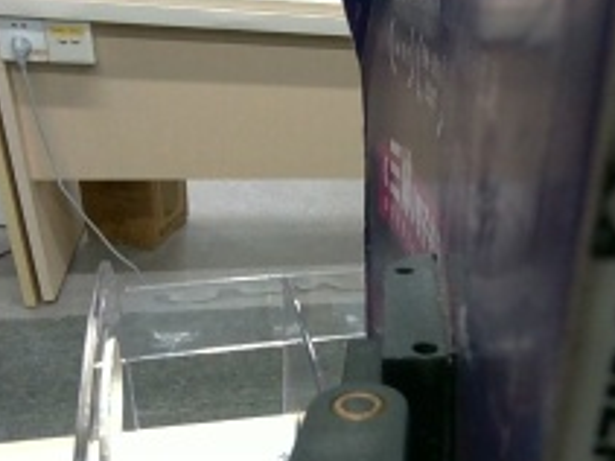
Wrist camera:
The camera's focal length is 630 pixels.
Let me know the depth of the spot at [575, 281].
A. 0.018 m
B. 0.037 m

B. 0.037 m

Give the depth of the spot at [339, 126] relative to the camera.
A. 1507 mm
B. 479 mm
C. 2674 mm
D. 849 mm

A. 1507 mm

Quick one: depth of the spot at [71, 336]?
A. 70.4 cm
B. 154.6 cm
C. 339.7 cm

B. 154.6 cm

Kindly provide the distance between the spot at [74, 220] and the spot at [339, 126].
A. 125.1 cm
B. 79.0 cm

B. 79.0 cm

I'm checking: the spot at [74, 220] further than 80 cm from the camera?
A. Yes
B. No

A. Yes

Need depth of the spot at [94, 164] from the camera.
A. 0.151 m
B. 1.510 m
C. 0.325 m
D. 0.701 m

B. 1.510 m

